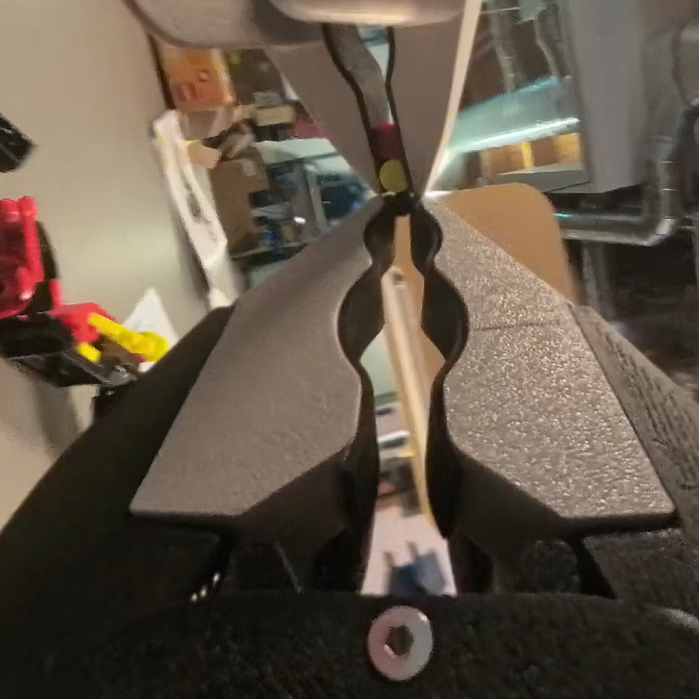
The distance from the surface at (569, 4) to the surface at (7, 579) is 3370mm.
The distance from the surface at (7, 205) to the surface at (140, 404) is 98mm.
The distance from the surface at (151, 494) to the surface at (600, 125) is 3310mm.
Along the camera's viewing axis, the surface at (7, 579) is 68mm out.
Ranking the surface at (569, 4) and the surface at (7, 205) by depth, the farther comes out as the surface at (569, 4).
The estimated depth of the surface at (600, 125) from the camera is 2800mm.
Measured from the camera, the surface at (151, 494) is 74mm away.
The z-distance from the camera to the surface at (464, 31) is 98mm.
